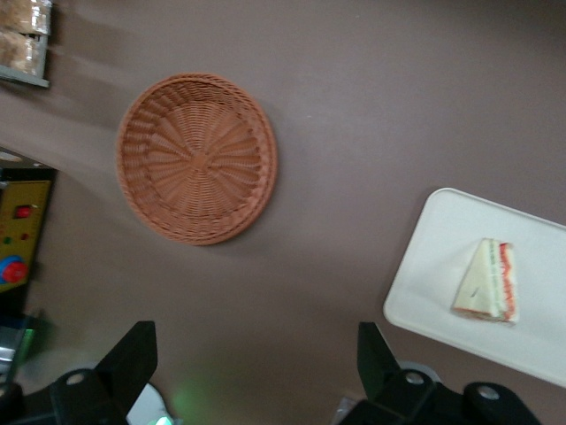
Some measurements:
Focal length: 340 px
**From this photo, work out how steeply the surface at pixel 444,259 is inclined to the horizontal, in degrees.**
1

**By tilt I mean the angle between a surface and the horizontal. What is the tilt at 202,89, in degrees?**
58

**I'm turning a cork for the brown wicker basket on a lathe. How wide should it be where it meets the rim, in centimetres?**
27.6

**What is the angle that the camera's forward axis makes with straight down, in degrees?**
10

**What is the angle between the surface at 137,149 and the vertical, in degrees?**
38

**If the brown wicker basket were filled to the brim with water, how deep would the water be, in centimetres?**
4.3

